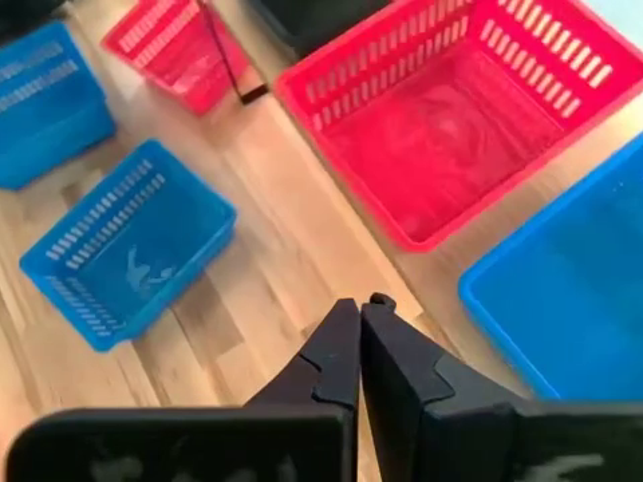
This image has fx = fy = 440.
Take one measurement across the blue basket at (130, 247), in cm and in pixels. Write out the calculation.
Actual size ≈ 15.1 cm
Opposite edges: (63, 313), (200, 181)
Size in pixels = √((200 − 63)² + (313 − 181)²) = 190 px
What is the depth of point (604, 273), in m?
0.233
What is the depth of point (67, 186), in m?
0.427
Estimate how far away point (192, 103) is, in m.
0.430
